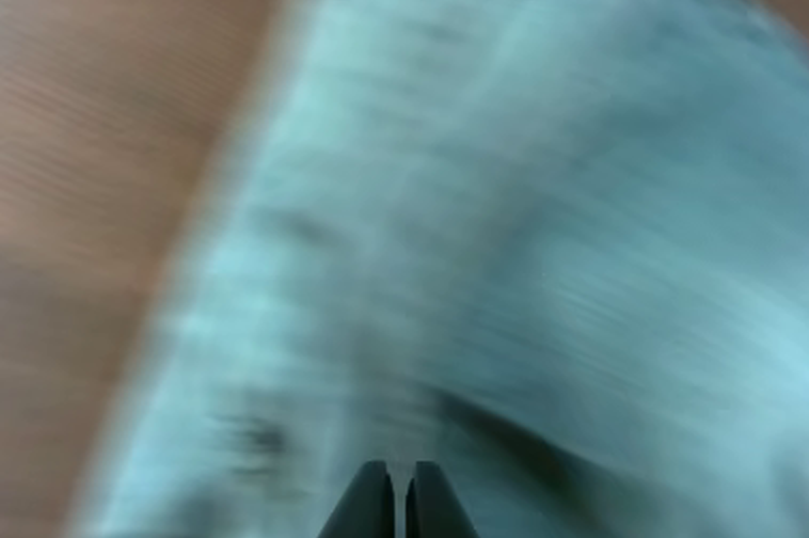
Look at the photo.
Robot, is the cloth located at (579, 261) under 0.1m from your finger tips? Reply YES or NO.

NO

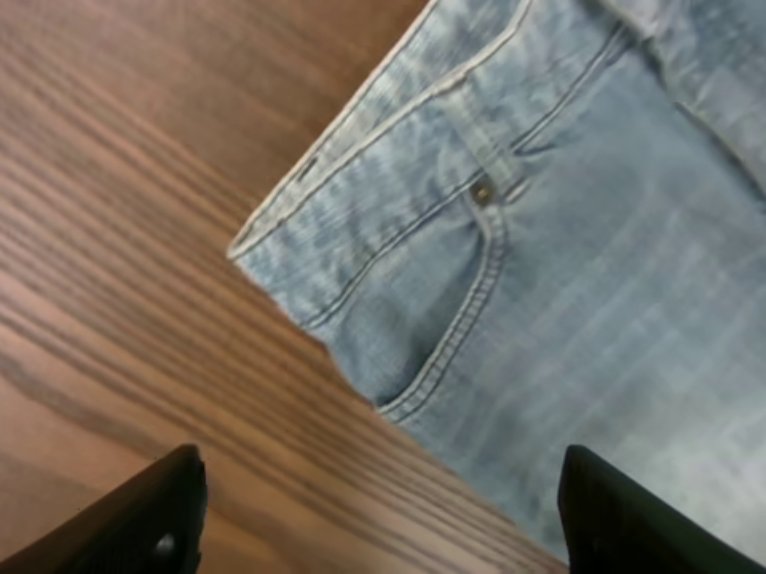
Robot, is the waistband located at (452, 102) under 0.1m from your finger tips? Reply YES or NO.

NO

